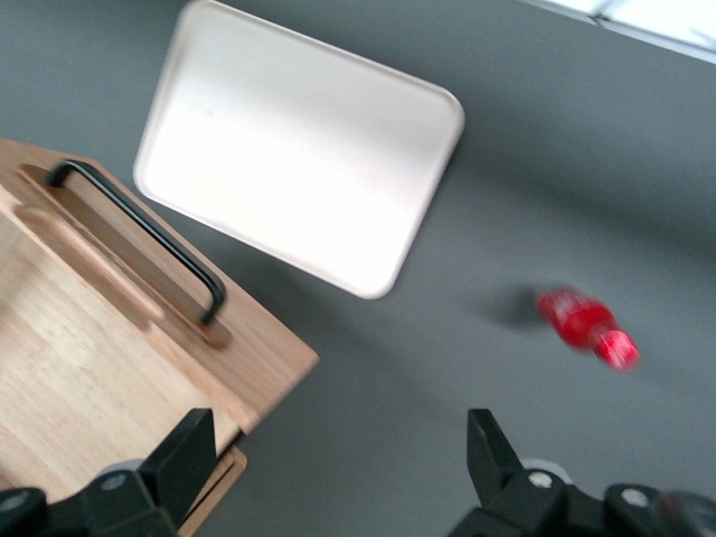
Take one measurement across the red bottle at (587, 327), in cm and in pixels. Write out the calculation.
Real size ≈ 4.9 cm
Edges: (571, 344), (607, 309)
Apparent size = sqrt((607 - 571)^2 + (344 - 309)^2) = 50 px
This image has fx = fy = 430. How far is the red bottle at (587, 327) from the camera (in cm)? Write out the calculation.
Depth = focal length * real size / apparent size = 430 * 4.9 / 50 = 42.1 cm
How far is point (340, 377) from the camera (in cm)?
57.3
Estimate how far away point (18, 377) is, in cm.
41.3
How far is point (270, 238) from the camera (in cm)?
56.4
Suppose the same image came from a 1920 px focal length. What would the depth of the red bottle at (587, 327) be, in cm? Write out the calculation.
Depth = focal length * real size / apparent size = 1920 * 4.9 / 50 = 188.2 cm
